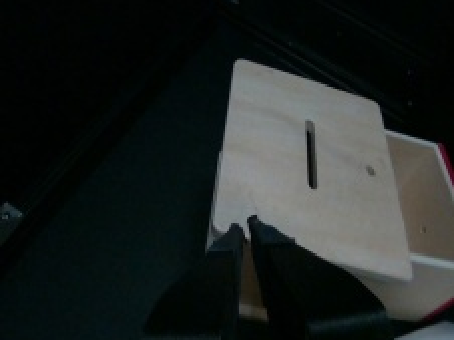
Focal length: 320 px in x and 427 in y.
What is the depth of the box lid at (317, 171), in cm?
23.6
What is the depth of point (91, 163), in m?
0.352
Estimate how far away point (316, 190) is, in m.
0.227
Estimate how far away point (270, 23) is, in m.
0.544
